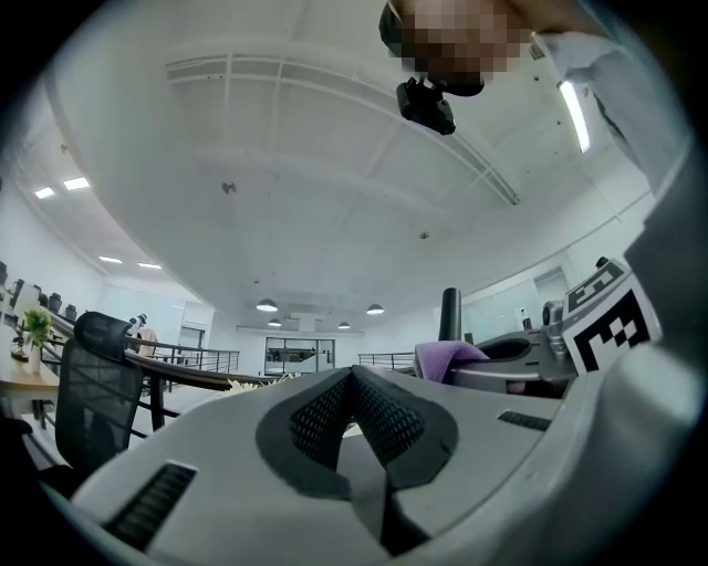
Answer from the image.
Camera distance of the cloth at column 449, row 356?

0.14 m from the camera.

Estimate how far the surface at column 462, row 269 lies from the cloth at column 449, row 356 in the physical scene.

About 4.25 m, straight-line.

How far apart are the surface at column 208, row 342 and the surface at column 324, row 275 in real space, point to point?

Somewhere around 4.06 m.

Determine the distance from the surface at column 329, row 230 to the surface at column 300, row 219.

Best guess: 0.64 m.

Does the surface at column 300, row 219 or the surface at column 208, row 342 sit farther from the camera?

Probably the surface at column 208, row 342.

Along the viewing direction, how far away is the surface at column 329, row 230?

Estimated at 3.39 m.

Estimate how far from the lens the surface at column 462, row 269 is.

Roughly 3.58 m from the viewpoint.

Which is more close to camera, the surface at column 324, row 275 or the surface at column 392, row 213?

That's the surface at column 392, row 213.

